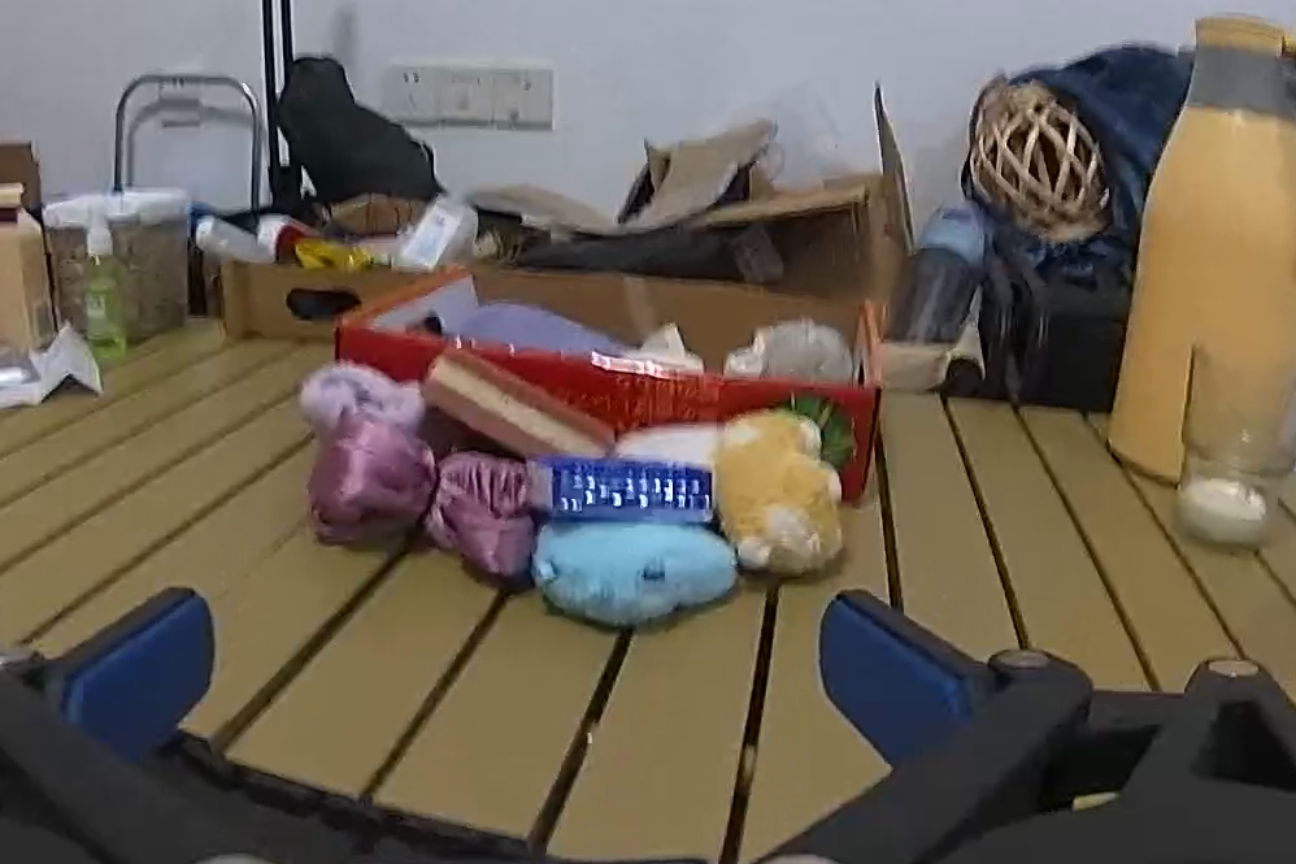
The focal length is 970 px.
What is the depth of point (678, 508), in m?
0.416
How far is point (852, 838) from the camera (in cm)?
6.2
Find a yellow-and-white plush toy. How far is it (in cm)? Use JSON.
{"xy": [775, 491], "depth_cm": 42.6}
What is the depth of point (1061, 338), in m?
0.682
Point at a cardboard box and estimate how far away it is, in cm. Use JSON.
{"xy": [646, 393], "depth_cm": 53.2}
